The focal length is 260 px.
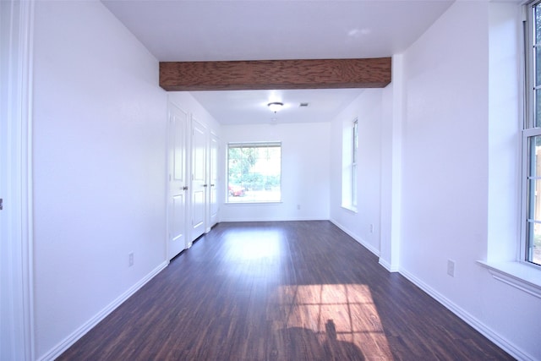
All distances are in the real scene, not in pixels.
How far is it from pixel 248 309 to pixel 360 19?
2.55 metres

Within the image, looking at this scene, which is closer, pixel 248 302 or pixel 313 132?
pixel 248 302

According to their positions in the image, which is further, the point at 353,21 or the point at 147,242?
the point at 147,242

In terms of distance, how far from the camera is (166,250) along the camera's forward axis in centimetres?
311

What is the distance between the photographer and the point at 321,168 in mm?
6301

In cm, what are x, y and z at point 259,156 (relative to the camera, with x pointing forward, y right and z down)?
(638, -28, -59)

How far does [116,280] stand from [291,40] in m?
2.63

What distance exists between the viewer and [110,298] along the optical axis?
203 centimetres

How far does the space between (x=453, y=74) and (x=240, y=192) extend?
505cm

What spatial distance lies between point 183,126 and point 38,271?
2.60 metres

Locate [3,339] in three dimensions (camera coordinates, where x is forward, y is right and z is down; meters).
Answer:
(1.31, -1.36, 0.81)

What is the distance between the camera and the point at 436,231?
7.19 feet

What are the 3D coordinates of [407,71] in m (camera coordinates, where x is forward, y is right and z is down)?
(2.68, 1.43, -1.14)

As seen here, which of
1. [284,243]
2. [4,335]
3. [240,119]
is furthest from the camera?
[240,119]

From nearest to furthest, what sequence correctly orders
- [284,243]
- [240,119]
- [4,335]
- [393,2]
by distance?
[4,335] → [393,2] → [284,243] → [240,119]

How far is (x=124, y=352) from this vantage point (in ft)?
5.09

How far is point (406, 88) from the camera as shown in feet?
8.82

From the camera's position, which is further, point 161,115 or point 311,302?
point 161,115

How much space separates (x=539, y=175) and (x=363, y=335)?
1461 mm

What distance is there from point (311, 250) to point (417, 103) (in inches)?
90.4

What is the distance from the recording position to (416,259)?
250 cm

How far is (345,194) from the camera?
17.1ft

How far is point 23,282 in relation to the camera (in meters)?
1.32
